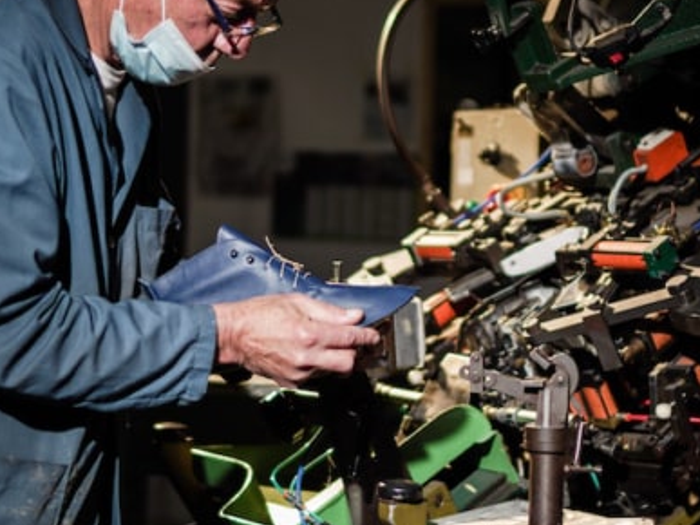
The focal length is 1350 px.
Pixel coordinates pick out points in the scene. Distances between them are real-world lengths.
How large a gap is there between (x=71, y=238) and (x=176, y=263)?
36 cm

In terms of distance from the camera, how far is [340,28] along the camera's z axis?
499 cm

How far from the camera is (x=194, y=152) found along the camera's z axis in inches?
206

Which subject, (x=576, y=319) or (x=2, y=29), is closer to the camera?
(x=2, y=29)

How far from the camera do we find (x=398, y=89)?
4.98 m

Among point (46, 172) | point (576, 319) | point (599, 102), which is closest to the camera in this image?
point (46, 172)

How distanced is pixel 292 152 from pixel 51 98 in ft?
11.8

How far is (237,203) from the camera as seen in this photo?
5.19m

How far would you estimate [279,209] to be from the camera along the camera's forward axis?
5.13 meters

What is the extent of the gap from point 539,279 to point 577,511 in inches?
14.1

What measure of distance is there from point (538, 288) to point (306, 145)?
3.07 m

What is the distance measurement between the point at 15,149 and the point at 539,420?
64 centimetres

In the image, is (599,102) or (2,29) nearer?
(2,29)

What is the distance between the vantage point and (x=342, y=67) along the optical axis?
16.4 ft

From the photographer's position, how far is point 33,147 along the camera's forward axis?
1.43 meters

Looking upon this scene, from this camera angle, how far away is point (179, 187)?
5698mm

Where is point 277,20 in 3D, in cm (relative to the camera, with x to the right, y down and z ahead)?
(-10, -32, 176)

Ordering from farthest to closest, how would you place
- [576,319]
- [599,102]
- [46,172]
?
[599,102], [576,319], [46,172]

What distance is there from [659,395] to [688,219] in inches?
11.2

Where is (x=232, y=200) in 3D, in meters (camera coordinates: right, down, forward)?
(-0.46, -0.24, 5.20)

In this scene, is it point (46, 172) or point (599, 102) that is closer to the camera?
point (46, 172)

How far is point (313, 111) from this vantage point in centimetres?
505

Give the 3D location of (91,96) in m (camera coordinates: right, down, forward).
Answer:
(-0.31, -0.20, 1.61)
